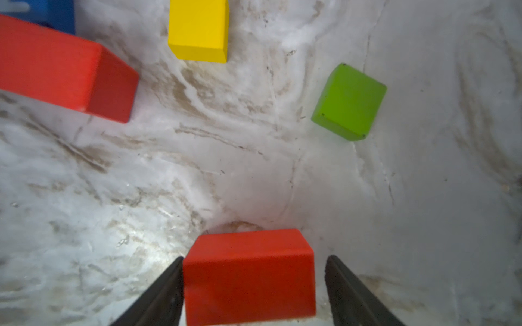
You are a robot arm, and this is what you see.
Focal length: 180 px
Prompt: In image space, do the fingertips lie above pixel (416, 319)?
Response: yes

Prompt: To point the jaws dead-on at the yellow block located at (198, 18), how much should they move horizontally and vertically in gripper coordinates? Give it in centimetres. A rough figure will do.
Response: 3 centimetres to the left, then 11 centimetres up

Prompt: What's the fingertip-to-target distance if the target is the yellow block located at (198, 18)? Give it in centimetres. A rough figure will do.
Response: 12 centimetres

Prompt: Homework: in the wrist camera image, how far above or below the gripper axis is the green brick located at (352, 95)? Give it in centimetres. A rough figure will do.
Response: 7 centimetres up

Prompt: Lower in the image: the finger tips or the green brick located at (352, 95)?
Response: the finger tips

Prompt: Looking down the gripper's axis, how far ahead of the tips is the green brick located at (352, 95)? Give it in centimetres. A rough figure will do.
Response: 4 centimetres

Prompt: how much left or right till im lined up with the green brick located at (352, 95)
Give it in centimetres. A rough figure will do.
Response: 5 centimetres to the right

